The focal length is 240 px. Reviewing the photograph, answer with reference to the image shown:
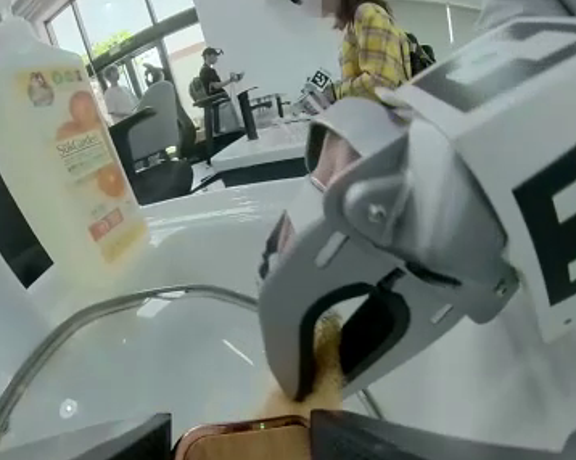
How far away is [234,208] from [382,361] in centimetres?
23.1

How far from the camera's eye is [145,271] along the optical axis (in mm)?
227

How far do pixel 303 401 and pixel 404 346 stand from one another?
0.068 m

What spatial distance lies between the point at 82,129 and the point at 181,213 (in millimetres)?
159

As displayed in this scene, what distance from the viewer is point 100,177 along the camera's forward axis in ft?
0.617

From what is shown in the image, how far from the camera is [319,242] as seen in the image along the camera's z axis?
0.105 metres

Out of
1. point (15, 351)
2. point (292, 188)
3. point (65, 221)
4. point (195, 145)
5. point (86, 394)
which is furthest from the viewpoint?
point (195, 145)

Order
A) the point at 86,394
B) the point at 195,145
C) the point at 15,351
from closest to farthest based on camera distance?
the point at 15,351, the point at 86,394, the point at 195,145

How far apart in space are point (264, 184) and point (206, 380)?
253 mm

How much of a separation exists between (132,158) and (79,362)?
816 millimetres

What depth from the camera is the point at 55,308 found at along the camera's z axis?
6.36 inches

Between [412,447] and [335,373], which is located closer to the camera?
[412,447]

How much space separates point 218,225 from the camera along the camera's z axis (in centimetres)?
28.0

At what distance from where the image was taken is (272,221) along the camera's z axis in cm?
27.2

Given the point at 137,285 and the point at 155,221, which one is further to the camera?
the point at 155,221

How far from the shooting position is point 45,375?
10.0 centimetres

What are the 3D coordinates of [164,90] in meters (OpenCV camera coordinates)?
(-0.473, -0.607, 0.912)

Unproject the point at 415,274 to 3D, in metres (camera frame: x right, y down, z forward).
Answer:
(0.061, 0.018, 0.111)

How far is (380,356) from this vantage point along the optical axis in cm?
12.3

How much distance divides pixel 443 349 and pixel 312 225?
0.261 metres

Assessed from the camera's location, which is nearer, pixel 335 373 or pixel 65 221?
pixel 335 373

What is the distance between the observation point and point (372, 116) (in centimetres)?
10.2

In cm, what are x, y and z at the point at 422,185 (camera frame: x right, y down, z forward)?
(4.4, -1.6, 7.9)
